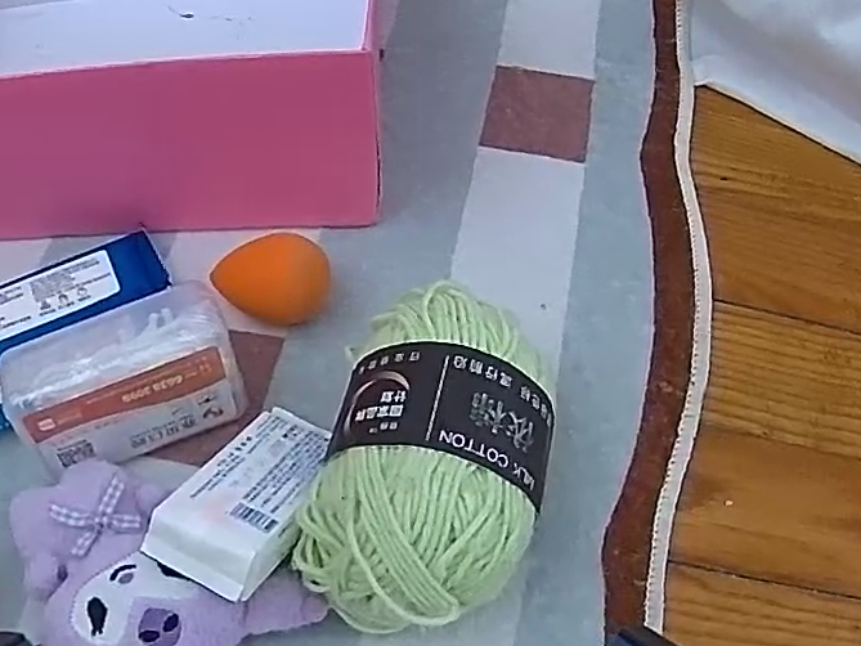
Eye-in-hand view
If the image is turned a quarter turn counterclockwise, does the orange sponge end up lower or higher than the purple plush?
higher
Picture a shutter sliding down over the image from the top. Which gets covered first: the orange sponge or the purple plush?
the orange sponge
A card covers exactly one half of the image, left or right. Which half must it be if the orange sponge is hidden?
left
